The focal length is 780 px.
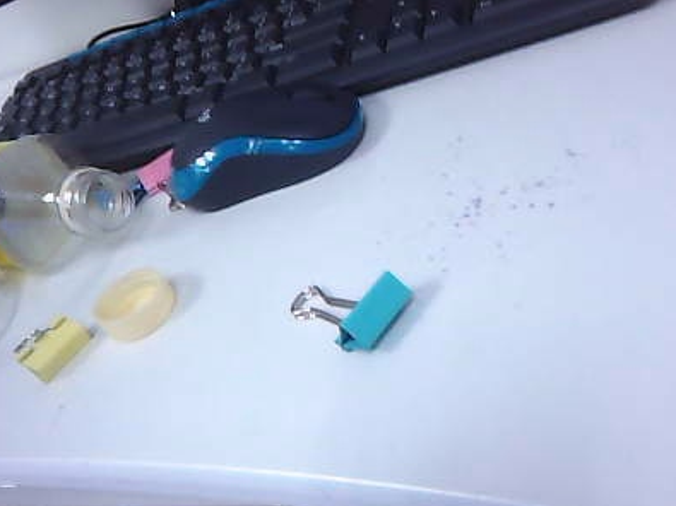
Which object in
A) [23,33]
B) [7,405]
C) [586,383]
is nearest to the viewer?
[586,383]

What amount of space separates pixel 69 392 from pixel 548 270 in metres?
0.190

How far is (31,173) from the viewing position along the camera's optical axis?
0.372 metres

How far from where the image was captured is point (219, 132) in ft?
1.138

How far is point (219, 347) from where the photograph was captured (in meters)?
0.286

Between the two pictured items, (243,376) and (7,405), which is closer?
(243,376)

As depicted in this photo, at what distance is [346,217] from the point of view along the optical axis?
1.032ft

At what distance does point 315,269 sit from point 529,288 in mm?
88

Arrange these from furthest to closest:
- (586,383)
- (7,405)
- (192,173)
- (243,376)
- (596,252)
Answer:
(192,173) > (7,405) > (243,376) > (596,252) > (586,383)

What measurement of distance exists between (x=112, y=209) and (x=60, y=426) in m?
0.113

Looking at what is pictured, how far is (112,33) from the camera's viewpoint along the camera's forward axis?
678mm

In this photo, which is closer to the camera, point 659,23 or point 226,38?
point 659,23

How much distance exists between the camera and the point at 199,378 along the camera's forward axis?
27.7 cm

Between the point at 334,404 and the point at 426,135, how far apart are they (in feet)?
0.465

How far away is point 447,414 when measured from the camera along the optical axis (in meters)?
0.218

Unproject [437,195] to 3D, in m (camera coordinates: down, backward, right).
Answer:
(-0.022, -0.299, 0.038)

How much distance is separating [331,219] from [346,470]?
12.5 cm

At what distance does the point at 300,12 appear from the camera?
0.437 meters

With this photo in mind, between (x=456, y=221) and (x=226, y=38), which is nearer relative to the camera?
(x=456, y=221)

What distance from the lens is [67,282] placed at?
0.378 metres

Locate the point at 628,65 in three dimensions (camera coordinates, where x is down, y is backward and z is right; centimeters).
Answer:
(-7.4, -30.9, 11.4)

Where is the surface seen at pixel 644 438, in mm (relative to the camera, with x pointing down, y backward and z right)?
(44, -189, 73)

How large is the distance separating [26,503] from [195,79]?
0.239 m
